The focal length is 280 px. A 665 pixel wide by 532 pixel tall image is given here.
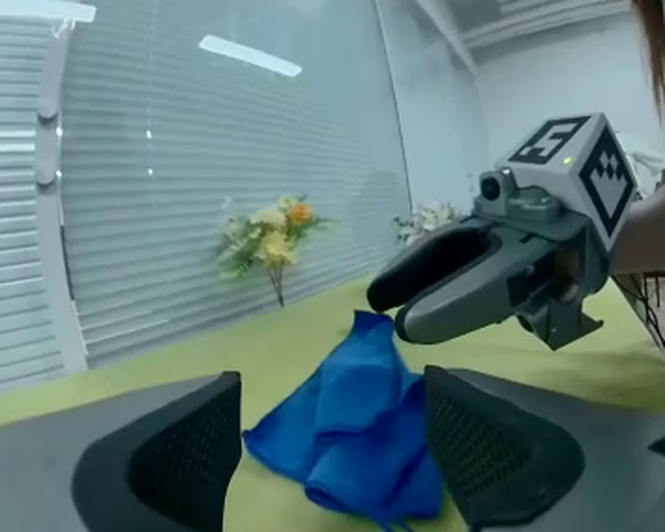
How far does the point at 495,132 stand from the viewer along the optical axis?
2468 mm

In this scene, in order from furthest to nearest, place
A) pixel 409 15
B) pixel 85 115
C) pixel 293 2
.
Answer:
pixel 409 15, pixel 293 2, pixel 85 115

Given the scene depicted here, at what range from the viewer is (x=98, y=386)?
0.28 meters

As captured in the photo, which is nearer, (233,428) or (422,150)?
(233,428)

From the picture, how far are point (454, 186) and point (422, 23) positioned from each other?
1109 millimetres

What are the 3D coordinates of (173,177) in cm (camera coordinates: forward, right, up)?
(42.9, -27.4, 14.8)

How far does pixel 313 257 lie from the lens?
69.0 centimetres

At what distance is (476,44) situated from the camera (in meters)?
2.28

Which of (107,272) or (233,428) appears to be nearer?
(233,428)

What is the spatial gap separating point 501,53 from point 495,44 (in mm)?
145

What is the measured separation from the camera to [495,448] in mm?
59

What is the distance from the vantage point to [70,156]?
0.988ft

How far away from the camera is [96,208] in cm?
34.1

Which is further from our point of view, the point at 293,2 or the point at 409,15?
the point at 409,15

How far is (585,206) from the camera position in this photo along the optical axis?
0.425 feet

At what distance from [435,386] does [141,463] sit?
8.8 centimetres

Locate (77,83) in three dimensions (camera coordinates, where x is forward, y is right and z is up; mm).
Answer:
(287, -394, 269)

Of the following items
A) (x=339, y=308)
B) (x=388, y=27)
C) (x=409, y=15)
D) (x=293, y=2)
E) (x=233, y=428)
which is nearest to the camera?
(x=233, y=428)

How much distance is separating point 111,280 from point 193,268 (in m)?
0.14

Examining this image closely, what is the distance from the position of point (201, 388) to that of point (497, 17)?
11.662 ft

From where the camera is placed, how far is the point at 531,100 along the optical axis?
7.272ft

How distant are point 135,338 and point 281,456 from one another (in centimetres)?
34.3

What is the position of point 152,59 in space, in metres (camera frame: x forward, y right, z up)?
(0.369, -0.322, 0.360)
